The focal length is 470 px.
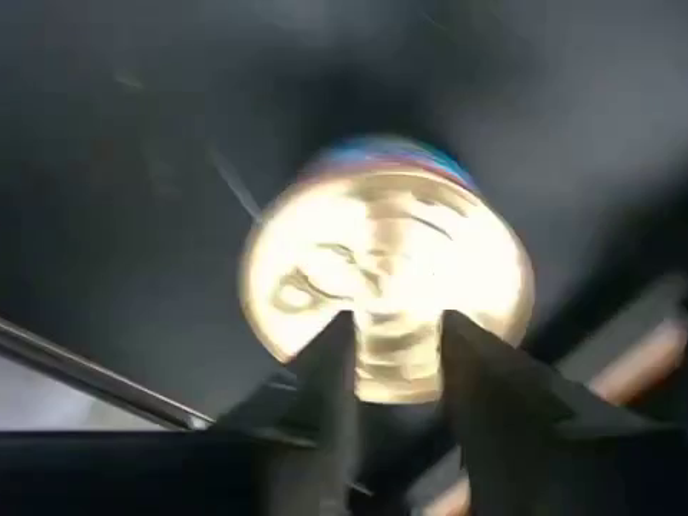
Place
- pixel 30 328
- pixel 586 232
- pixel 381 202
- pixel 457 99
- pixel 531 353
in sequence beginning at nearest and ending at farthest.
pixel 381 202, pixel 457 99, pixel 586 232, pixel 531 353, pixel 30 328

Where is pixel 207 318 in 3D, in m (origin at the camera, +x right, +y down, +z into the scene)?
(-0.064, 0.028, 0.221)

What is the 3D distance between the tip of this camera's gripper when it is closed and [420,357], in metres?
0.04

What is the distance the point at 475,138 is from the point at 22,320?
0.23 meters

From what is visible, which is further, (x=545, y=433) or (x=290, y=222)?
(x=290, y=222)

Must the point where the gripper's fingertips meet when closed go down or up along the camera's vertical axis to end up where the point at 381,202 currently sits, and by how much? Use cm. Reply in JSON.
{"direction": "up", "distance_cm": 3.4}

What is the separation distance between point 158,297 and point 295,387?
0.550ft

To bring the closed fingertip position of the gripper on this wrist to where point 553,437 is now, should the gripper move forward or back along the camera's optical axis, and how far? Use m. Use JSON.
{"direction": "back", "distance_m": 0.053}

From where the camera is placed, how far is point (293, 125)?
0.17m

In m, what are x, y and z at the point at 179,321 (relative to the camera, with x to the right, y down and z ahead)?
(-0.077, 0.030, 0.223)

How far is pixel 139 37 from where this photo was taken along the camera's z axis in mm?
158

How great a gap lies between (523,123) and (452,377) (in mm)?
106

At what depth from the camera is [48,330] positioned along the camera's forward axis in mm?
235

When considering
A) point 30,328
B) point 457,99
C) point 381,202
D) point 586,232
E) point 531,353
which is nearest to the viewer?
point 381,202

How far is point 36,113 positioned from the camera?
17.5cm

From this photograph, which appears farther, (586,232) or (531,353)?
(531,353)

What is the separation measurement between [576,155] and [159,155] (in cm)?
15.4

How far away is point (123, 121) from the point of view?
0.17 meters

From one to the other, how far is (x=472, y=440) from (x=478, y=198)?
0.07m

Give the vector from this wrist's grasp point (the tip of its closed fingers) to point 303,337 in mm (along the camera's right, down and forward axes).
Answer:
(-28, 7, 40)

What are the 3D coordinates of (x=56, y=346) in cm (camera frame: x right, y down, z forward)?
(-14.4, 4.4, 23.9)

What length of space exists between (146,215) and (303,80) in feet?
0.28

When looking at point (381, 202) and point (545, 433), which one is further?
point (381, 202)

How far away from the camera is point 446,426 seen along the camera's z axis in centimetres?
24.3

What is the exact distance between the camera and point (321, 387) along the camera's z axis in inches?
2.72

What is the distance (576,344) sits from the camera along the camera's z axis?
0.651 feet

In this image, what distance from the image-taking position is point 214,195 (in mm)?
186
